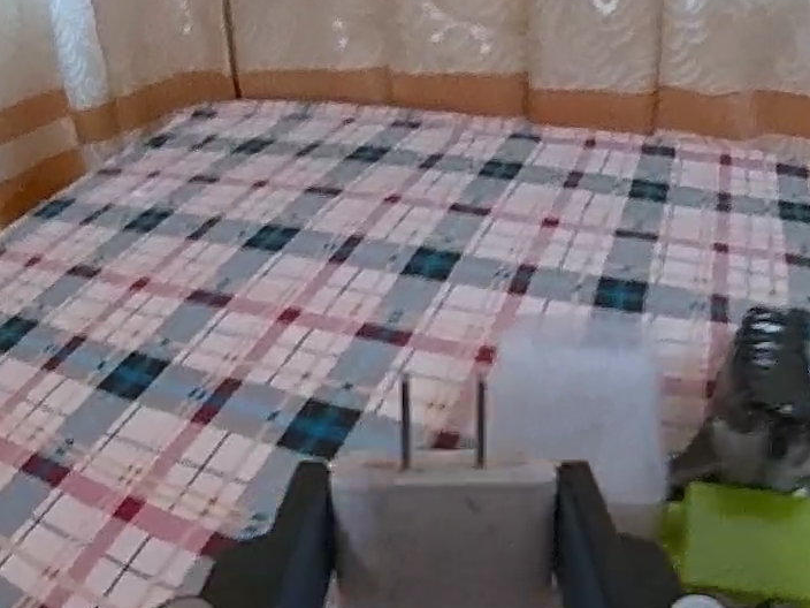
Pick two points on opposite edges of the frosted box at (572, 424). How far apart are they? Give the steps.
Real span ≈ 5.0 cm
Endpoints: (487, 426), (661, 423)
Span in the image = √((661 - 487)² + (426 - 423)²) = 174 px
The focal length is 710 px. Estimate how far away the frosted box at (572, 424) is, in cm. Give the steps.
Distance from the camera = focal length × real span / span in the image = 710 × 5.0 / 174 = 20.4 cm
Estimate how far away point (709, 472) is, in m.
0.168
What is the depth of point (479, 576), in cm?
10.7
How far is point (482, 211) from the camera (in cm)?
35.0
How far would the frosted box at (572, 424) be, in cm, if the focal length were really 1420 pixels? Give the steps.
Distance from the camera = focal length × real span / span in the image = 1420 × 5.0 / 174 = 40.8 cm
